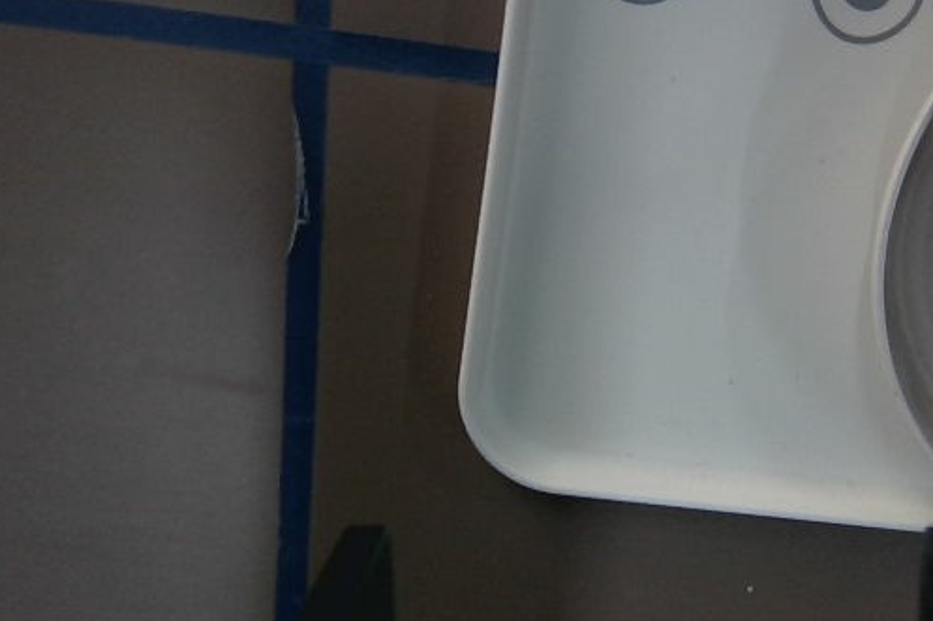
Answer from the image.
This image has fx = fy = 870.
Determine whether the point near (x=922, y=291) is positioned to the right of the gripper in the frame. Format: JSON
Answer:
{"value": true}
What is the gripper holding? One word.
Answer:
Nothing
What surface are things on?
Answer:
They are on a flat brownish-grey surface marked with blue tape.
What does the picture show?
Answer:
A white, round-cornered, tray-like object with a grey circular part lies on a dull brownish-grey surface crossed by strips of blue tape.
